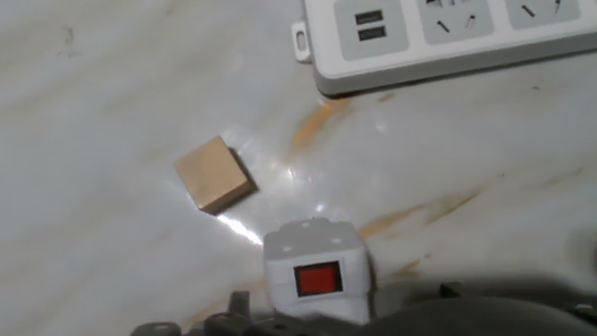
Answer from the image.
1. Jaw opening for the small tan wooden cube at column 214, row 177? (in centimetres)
2.9cm
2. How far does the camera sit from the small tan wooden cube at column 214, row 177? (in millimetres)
265mm
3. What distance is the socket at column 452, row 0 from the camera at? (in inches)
10.3in
